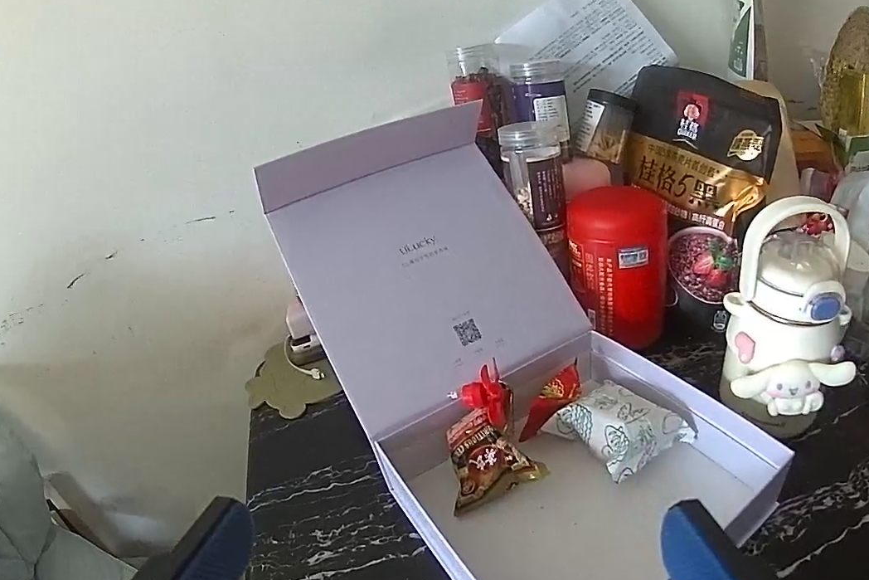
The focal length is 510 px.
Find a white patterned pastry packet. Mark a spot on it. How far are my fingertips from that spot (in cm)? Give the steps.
Where the fingertips would meet: pixel (458, 483), depth ≈ 13.1 cm
White patterned pastry packet: pixel (620, 423), depth ≈ 35.8 cm
Ahead = object depth − fingertip depth = 35.8 − 13.1 = 22.7 cm
Right of the fingertips ≈ 11.8 cm
Down from the fingertips ≈ 1.8 cm
Total distance = √(ahead² + right² + down²) = √(22.7² + 11.8² + 1.8²) = 25.6 cm
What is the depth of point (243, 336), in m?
0.63
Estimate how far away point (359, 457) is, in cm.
45.6
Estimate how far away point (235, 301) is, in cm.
60.2
